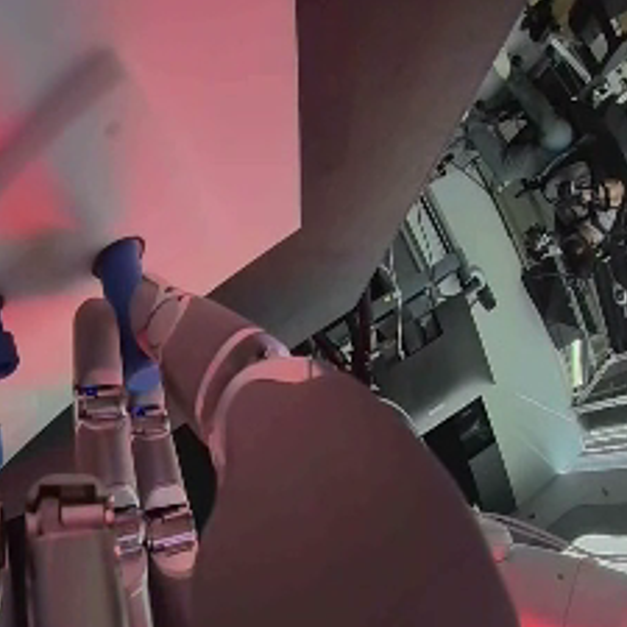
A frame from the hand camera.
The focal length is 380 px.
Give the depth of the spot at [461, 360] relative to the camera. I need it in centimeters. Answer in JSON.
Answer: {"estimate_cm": 158.0}
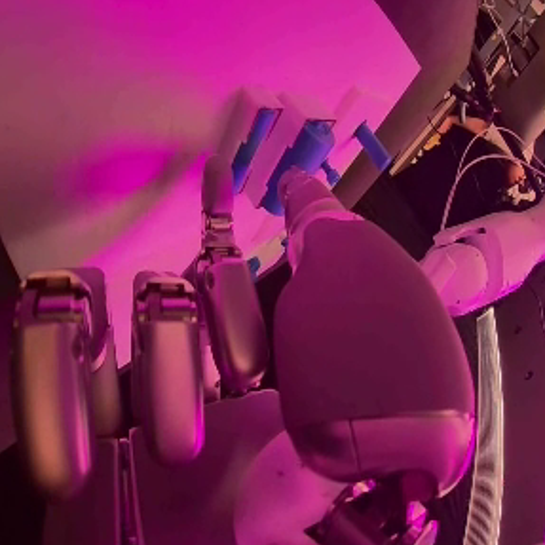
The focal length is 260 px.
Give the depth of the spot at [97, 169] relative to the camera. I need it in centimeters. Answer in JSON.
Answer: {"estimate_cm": 8.3}
